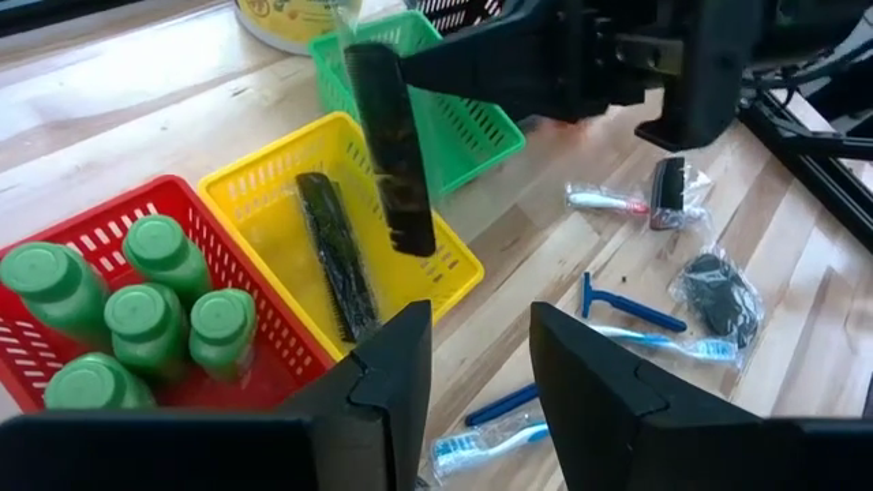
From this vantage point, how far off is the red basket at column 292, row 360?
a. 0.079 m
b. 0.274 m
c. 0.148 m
b
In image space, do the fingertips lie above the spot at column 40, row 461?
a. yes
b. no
a
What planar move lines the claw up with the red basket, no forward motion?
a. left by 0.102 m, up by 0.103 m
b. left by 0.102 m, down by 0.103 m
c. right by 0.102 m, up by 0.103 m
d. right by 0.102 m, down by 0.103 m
b
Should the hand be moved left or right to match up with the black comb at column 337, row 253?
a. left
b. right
a
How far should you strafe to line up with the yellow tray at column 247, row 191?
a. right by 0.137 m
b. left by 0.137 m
b
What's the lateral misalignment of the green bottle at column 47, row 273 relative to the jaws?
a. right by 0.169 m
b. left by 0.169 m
b
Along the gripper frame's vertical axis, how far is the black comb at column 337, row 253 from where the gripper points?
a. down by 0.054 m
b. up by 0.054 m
a
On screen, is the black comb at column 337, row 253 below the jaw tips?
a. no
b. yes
a
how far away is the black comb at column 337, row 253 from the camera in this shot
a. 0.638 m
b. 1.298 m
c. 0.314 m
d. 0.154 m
c
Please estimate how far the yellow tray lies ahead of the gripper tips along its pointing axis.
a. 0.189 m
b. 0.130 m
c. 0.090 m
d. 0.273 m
a
